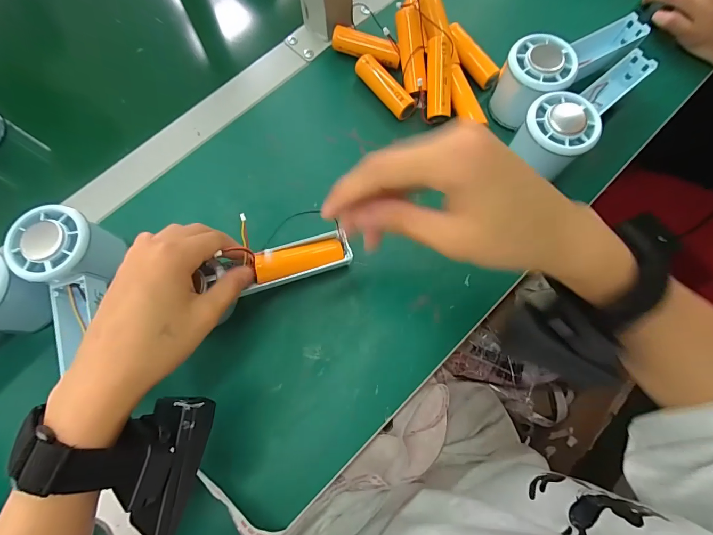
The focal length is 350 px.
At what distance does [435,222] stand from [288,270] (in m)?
0.142

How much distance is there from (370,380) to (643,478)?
207 millimetres

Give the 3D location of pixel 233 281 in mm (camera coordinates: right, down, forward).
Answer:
(-83, 9, 237)

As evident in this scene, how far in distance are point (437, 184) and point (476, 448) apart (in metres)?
0.379

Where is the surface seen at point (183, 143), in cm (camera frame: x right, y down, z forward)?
(-16.7, -11.9, 33.8)

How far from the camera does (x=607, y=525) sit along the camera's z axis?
0.223m

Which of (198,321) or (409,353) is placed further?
(409,353)

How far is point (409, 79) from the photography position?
337 millimetres

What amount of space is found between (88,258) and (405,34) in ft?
1.086

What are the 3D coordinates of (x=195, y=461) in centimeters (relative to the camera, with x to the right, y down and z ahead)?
(-9.4, 11.4, 20.6)

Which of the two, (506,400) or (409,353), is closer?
(409,353)

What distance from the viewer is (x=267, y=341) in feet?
0.962

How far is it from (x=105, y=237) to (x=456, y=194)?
0.871 feet

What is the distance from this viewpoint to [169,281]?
0.633 feet

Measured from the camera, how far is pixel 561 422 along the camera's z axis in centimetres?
70.4

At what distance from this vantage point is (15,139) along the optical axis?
364mm

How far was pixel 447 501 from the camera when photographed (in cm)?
31.6

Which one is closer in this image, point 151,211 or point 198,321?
point 198,321

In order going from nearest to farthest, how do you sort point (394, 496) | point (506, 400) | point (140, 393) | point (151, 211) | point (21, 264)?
point (140, 393)
point (21, 264)
point (151, 211)
point (394, 496)
point (506, 400)

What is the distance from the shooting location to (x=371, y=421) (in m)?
0.272

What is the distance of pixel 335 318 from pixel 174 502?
158mm

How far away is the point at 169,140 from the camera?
1.111 ft

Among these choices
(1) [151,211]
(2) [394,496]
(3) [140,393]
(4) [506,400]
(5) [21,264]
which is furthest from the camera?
(4) [506,400]
